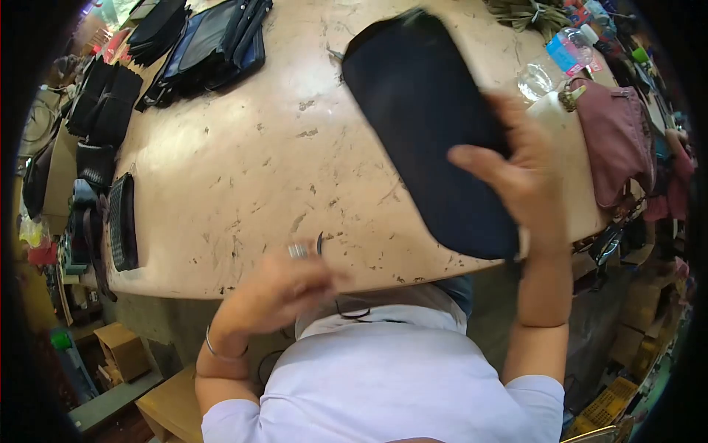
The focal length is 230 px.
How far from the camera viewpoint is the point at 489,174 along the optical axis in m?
0.121

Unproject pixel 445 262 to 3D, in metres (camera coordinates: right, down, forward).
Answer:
(0.109, 0.048, 0.269)

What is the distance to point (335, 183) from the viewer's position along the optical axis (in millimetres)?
277

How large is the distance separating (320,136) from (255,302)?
0.215 metres

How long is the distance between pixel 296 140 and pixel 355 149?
0.267ft

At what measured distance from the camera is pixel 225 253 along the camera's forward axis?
0.914 feet

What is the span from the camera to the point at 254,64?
0.882 feet

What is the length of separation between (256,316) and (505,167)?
0.211 meters

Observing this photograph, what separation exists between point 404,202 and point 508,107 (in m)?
0.184

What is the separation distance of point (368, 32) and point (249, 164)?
0.237 metres

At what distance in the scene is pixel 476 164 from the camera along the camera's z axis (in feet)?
0.402

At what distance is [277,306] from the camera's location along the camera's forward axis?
0.542 feet

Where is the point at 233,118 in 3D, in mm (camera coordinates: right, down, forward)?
(-194, -163, 282)

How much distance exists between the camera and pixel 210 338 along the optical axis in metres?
0.185

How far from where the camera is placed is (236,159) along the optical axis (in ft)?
0.926

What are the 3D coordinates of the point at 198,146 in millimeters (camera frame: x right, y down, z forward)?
(-262, -127, 285)

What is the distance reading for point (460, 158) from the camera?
12.4 centimetres
